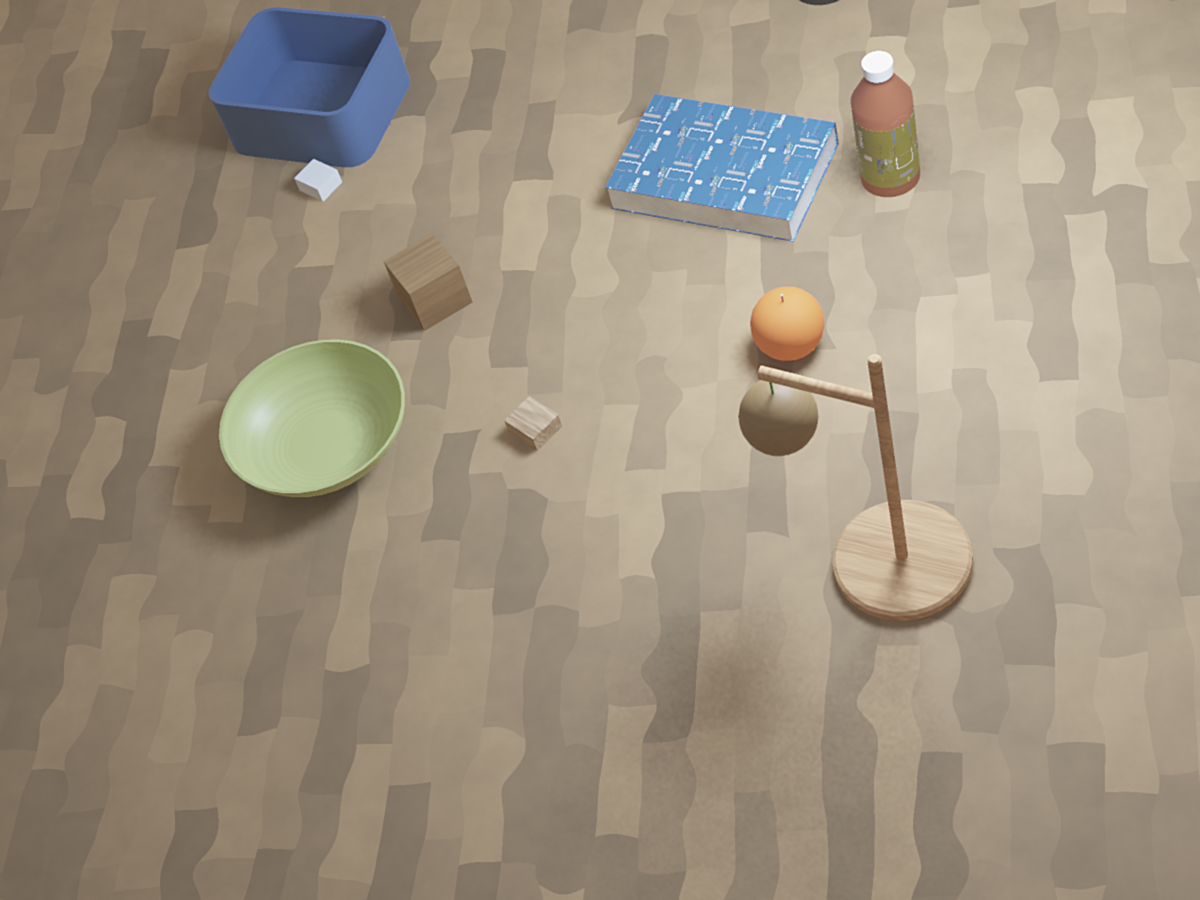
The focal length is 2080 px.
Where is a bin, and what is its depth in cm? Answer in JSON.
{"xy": [313, 80], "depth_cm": 245.5}
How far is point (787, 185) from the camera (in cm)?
216.7
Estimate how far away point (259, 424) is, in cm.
213.3
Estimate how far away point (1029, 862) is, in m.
1.712
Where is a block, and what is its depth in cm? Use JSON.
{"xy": [318, 180], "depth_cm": 232.7}
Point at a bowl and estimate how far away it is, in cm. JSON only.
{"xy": [312, 418], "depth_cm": 214.2}
